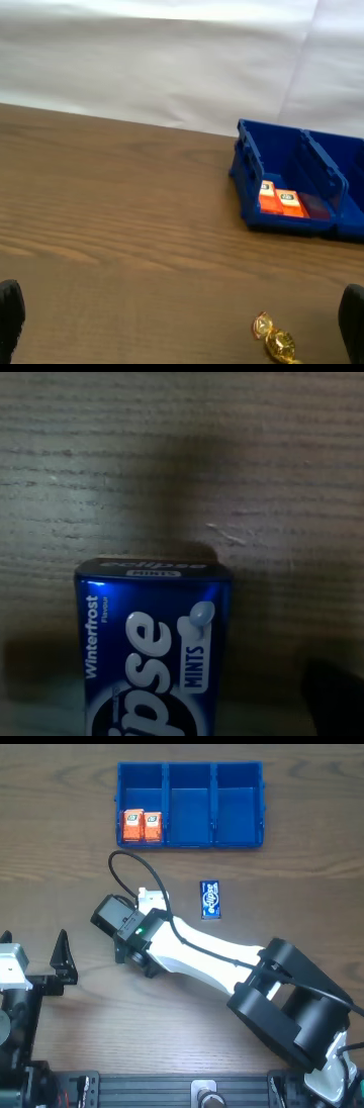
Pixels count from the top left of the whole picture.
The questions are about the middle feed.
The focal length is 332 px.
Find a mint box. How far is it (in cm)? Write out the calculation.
Location: (154, 645)
Edge pixels: (80, 647), (223, 647)
Apparent span = 223 - 80 = 143 px
Physical span ≈ 3.5 cm
Distance from the camera = focal length × physical span / apparent span = 332 × 3.5 / 143 = 8.1 cm
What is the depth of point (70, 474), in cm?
9.6
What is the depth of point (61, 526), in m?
0.098
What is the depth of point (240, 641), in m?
0.100
